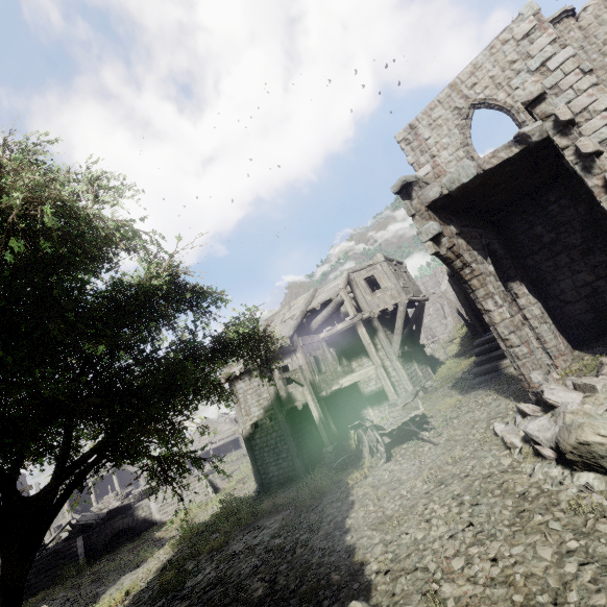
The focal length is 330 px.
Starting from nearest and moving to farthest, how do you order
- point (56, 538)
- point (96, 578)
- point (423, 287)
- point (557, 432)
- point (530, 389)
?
1. point (557, 432)
2. point (530, 389)
3. point (96, 578)
4. point (56, 538)
5. point (423, 287)

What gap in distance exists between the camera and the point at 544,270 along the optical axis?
1178 centimetres

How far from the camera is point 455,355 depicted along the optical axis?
2673cm

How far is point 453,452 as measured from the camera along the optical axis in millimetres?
8859

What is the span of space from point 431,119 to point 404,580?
50.0 feet

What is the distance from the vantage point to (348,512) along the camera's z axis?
8837 mm

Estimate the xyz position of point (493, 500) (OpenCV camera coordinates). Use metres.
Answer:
(3.37, 3.46, 6.00)

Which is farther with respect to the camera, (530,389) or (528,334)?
(528,334)

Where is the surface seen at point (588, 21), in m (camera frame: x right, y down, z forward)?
(9.14, -9.05, 10.41)

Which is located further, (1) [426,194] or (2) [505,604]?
(1) [426,194]

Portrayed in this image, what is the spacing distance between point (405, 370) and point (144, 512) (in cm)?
2053

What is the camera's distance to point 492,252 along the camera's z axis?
10.6 meters

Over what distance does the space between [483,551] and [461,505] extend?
55.4 inches

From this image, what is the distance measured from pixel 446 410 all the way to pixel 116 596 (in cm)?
1304

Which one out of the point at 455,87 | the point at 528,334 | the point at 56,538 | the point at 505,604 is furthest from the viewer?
the point at 56,538

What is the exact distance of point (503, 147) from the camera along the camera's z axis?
7.98 meters

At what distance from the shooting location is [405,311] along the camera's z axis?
18.6 m

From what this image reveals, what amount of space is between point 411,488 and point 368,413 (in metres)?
11.5

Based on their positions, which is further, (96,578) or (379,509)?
(96,578)

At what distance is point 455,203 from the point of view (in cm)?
942

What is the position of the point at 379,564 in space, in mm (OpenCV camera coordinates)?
(1338, 4593, 6022)

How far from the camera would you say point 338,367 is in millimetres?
18738

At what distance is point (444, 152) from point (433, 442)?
439 inches
